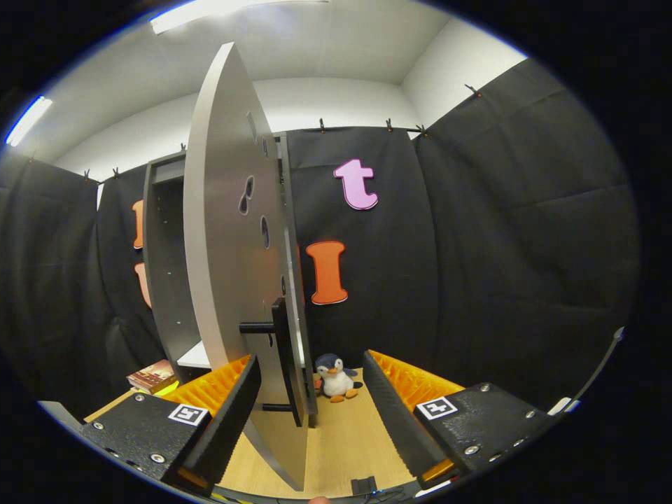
The point at column 431, row 204 appears at a camera distance of 108 centimeters.
The point at column 138, row 357 appears at a camera distance of 77 centimeters.
The point at column 418, row 334 appears at a camera distance of 102 centimeters.
The point at column 347, row 177 appears at a camera distance of 104 centimeters.
The point at column 450, row 370 appears at a camera distance of 91 centimeters.
The point at column 424, row 204 appears at a camera distance of 106 centimeters.
In this image, the depth of the point at column 154, row 261 is roughly 43 centimeters.
